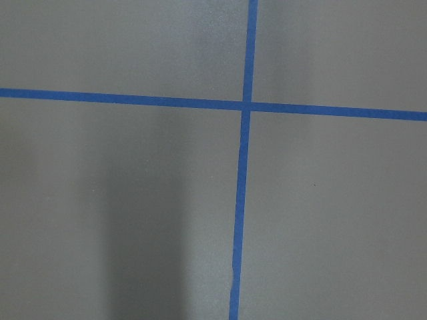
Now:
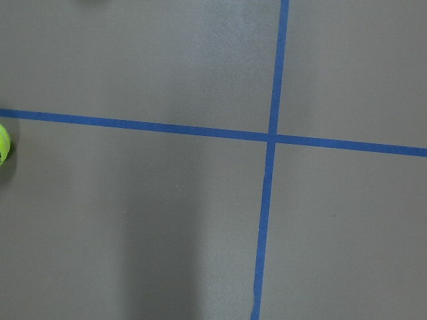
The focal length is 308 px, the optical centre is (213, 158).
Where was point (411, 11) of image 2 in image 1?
out of view
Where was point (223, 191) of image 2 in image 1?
[197, 164]
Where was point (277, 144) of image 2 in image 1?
[252, 112]
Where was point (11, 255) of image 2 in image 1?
out of view
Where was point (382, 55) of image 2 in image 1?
[360, 13]
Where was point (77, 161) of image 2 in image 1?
[41, 139]
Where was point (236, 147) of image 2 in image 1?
[209, 117]
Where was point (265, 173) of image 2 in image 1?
[240, 144]
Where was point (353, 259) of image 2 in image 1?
[335, 229]
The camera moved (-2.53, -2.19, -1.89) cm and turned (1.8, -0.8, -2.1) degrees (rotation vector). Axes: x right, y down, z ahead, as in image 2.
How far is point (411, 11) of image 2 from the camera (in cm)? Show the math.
Match in image 1: out of view, so can't triangulate
Depth ≈ 36.9 cm
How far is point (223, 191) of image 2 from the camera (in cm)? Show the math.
Match in image 1: (197, 164)
Lens distortion: small
With the camera's turn undone = (197, 164) rotated by (-1.8, 0.8, 2.1) degrees = (201, 173)
Shift in x = 201 − 223 = -22 px
Pixels from centre = 201 − 213 = -12 px
Depth = (focal length × move right − pixels from centre × move ahead) ÷ shift = (308 × (-2.53) − (-12) × (-1.89)) ÷ (-22) = (-779.24 − 22.68) ÷ (-22) = -801.92 ÷ (-22) = 36.5 cm
